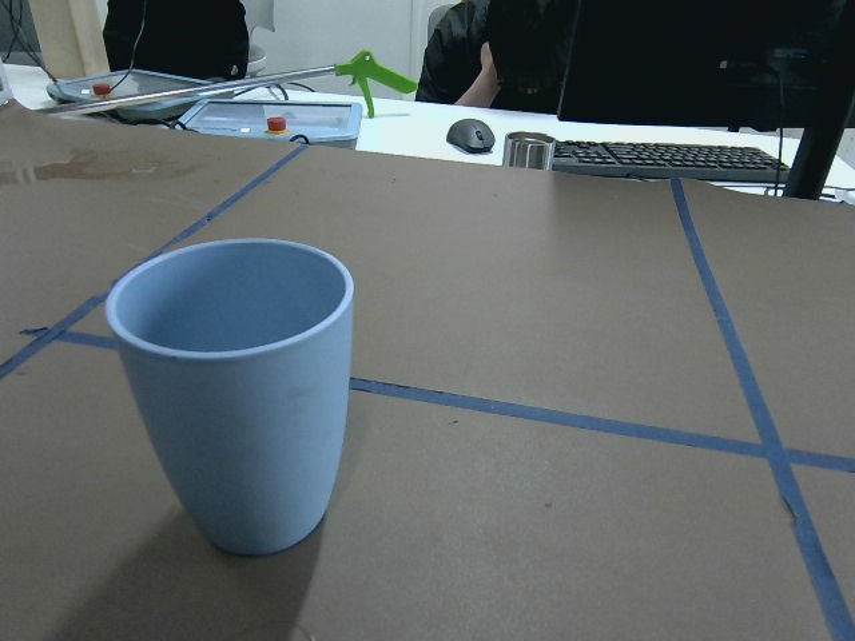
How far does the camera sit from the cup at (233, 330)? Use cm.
approx. 24.4 centimetres
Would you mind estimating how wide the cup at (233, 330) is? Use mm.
approx. 70 millimetres
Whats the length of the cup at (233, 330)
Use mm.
approx. 118 millimetres
